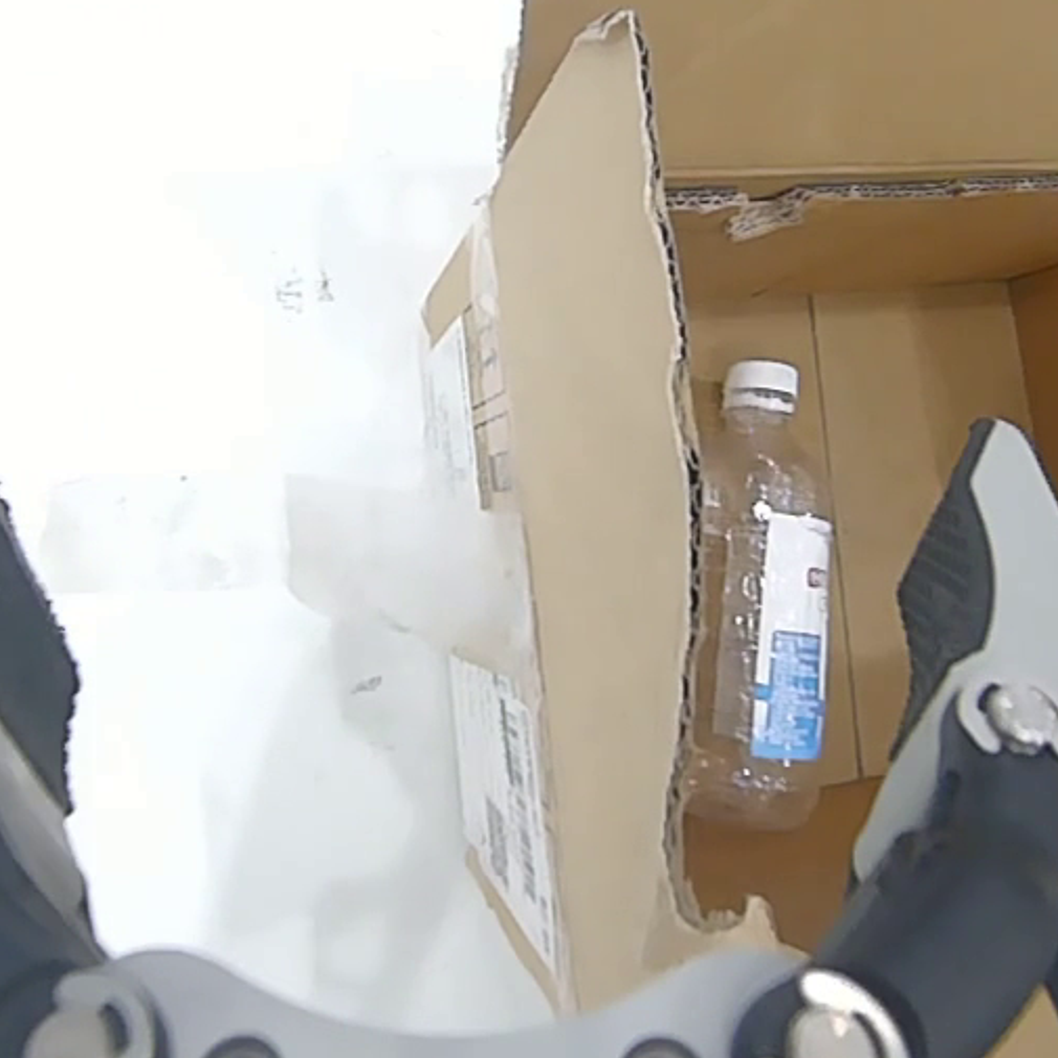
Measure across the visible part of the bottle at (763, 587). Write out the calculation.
True span ~ 18.5 cm
Opposite edges: (751, 825), (776, 361)
Apparent span = sqrt((776 - 751)**2 + (825 - 361)**2) = 465 px
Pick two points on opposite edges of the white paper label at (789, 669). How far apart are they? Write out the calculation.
True span ~ 9.3 cm
Opposite edges: (785, 761), (797, 517)
Apparent span = sqrt((797 - 785)**2 + (761 - 517)**2) = 244 px
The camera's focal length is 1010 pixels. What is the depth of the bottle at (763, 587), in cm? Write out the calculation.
Depth = focal length * true span / apparent span = 1010 * 18.5 / 465 = 40.2 cm
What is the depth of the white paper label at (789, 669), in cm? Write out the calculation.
Depth = focal length * true span / apparent span = 1010 * 9.3 / 244 = 38.5 cm
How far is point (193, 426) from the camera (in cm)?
41.2
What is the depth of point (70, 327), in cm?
40.7
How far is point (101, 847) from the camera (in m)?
0.39
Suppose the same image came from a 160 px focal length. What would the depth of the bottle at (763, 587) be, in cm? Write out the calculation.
Depth = focal length * true span / apparent span = 160 * 18.5 / 465 = 6.4 cm
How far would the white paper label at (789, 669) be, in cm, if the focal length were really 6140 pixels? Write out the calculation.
Depth = focal length * true span / apparent span = 6140 * 9.3 / 244 = 234.0 cm
